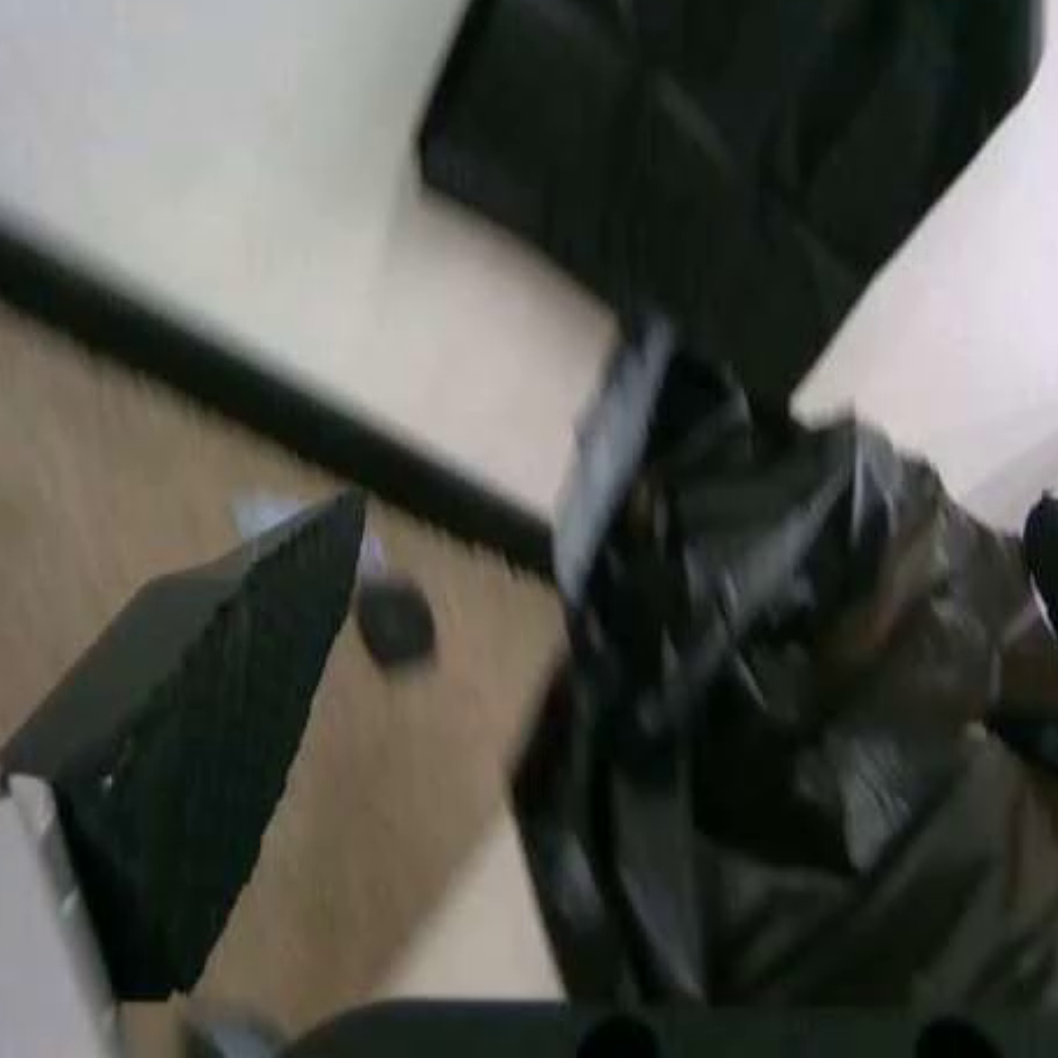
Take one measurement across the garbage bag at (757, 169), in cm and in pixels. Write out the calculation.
Actual size ~ 35.0 cm
Opposite edges: (422, 169), (959, 169)
Apparent size = 959 - 422 = 537 px
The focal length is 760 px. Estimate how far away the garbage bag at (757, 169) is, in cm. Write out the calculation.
Depth = focal length * actual size / apparent size = 760 * 35.0 / 537 = 49.5 cm
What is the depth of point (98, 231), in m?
0.454
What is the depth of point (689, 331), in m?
0.538
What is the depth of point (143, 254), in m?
0.467
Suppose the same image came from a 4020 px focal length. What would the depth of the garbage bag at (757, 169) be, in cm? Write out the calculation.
Depth = focal length * actual size / apparent size = 4020 * 35.0 / 537 = 262.0 cm
